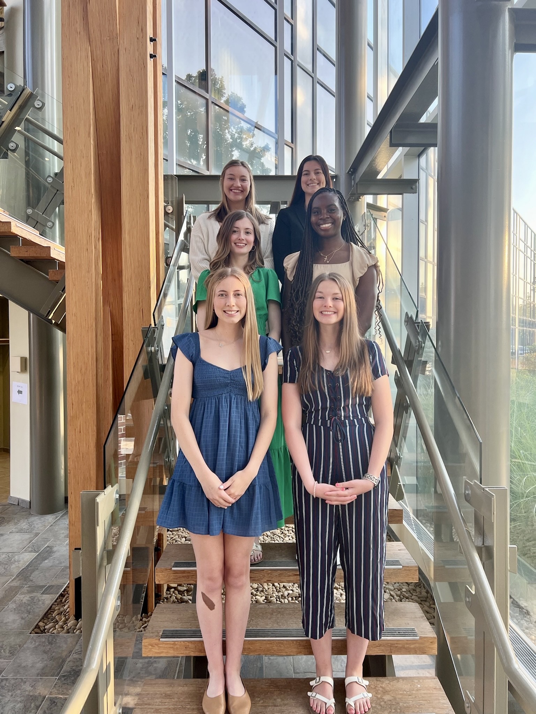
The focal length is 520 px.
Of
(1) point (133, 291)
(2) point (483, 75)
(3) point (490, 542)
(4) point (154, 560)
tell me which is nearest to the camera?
(3) point (490, 542)

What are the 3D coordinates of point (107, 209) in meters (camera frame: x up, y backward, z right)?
(1.14, -3.98, -1.23)

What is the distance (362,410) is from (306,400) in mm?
236

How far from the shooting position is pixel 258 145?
1084 centimetres

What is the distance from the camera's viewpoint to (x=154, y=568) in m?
4.04

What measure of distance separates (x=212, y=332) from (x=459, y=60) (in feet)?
6.63

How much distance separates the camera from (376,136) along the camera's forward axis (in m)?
5.16

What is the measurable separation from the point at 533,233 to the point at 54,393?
610cm

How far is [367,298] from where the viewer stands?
266cm

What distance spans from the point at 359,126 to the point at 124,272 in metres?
4.00

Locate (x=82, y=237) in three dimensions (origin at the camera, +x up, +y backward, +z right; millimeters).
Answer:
(861, -3734, -1339)

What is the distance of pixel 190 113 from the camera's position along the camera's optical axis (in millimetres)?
9781

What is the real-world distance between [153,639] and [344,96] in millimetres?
6281

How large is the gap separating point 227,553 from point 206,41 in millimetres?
10622

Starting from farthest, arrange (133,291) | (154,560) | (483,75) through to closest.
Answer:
1. (133,291)
2. (154,560)
3. (483,75)

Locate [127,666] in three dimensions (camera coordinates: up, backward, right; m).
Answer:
(-1.29, -2.16, -0.59)

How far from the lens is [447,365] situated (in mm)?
2896

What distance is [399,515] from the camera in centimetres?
307

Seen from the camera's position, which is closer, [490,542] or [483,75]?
[490,542]

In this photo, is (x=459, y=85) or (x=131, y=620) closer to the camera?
(x=131, y=620)

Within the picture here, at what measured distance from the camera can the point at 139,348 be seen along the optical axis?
3896mm

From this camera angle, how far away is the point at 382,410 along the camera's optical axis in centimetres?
212
